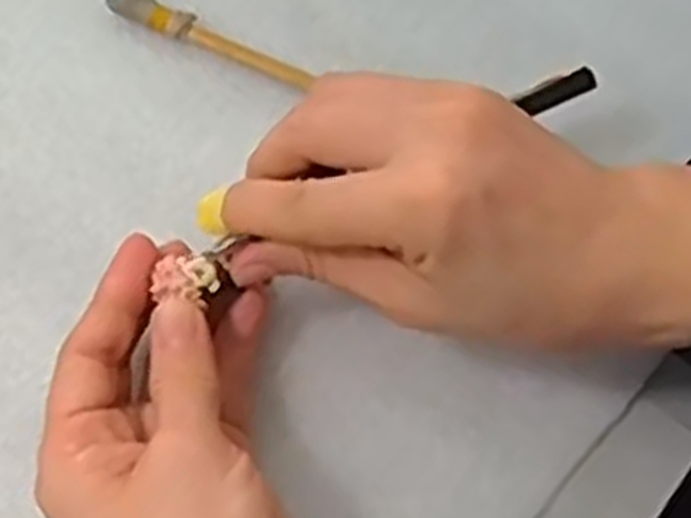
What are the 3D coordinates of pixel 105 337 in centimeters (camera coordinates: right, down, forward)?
(-7.0, 2.3, 32.2)

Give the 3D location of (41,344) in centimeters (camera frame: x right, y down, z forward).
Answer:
(-10.0, 2.8, 35.9)

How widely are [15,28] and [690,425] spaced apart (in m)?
0.27

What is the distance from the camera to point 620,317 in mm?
309

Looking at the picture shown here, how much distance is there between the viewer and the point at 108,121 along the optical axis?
39.3 cm

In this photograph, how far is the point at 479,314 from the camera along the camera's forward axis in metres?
0.30

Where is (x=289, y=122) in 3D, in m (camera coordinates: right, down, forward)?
(-0.016, -0.039, 0.313)

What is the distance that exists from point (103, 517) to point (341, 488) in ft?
0.29

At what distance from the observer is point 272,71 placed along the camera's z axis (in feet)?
1.31

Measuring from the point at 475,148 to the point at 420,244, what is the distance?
0.03 meters

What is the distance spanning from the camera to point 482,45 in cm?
41.6

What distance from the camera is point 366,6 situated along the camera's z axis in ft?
1.36

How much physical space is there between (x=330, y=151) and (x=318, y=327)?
0.08 metres

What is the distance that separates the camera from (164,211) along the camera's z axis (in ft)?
1.24

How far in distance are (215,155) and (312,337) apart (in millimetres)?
72

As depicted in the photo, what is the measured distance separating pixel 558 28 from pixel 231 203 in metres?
0.17

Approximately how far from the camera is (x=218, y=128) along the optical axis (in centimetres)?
39.1

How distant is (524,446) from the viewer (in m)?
0.36
